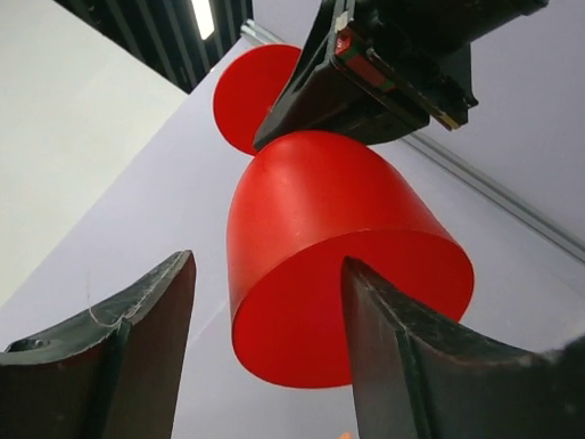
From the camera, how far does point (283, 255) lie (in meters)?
0.128

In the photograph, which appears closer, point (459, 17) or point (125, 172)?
point (459, 17)

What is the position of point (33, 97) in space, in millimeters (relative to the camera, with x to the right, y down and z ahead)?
(-711, -334, 1179)

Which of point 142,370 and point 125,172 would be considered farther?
point 125,172

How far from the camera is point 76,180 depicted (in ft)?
3.626

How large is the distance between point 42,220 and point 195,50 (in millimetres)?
2354

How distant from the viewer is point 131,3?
95.90 inches

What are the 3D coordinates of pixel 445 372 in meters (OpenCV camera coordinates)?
(0.021, 0.021, 0.062)

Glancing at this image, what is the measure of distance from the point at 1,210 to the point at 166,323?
1.206m

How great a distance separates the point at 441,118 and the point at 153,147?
84.5 centimetres

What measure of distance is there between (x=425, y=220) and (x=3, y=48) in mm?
1479

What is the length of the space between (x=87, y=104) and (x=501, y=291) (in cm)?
109.6

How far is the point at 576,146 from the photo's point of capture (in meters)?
0.689

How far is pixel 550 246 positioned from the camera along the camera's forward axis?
0.910 m

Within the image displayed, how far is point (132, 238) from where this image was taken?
2.951 feet

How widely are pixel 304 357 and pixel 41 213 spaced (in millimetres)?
1123

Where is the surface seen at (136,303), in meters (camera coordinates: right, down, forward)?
(-0.034, 0.018, 0.096)

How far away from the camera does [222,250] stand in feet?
2.945

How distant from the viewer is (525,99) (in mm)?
679

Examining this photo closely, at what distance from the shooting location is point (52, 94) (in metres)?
1.180

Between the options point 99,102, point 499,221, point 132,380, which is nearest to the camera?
point 132,380

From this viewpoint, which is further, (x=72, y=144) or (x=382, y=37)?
(x=72, y=144)

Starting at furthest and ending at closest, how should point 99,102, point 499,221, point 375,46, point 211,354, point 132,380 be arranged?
point 99,102 → point 499,221 → point 211,354 → point 375,46 → point 132,380
